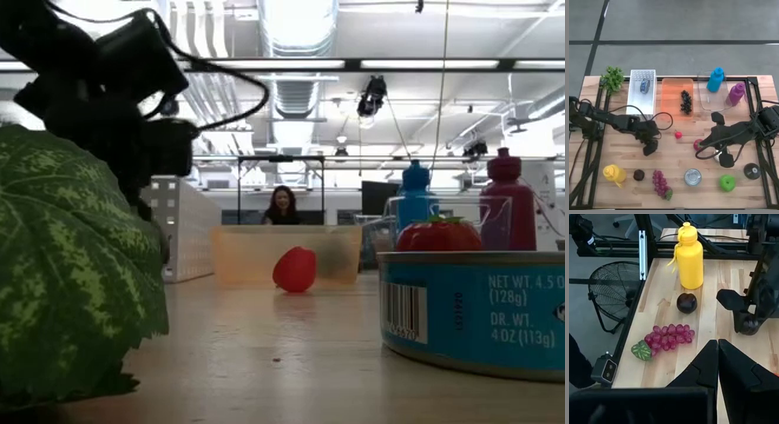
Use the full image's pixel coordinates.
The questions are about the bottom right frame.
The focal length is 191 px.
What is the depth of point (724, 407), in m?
0.400
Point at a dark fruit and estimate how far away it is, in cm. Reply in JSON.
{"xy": [686, 303], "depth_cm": 50.7}
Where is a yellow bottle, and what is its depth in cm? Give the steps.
Pixel: (689, 258)
Opposite edges: (673, 256), (702, 255)
Apparent size = sqrt((702 - 673)**2 + (256 - 255)**2) = 29 px
Physical size ~ 8.0 cm
Distance from the camera = focal length * physical size / apparent size = 191 * 8.0 / 29 = 52.7 cm
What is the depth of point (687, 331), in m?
0.470
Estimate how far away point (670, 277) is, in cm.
62.4
